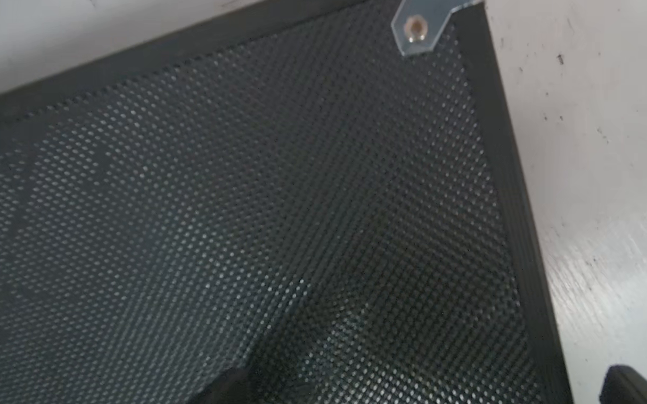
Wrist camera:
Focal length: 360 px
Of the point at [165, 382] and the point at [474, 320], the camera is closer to the point at [474, 320].
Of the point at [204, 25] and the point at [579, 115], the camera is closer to the point at [204, 25].
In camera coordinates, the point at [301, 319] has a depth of 3.9 in.
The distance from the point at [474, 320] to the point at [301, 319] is 1.8 in.
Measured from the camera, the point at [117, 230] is 4.3 in away.
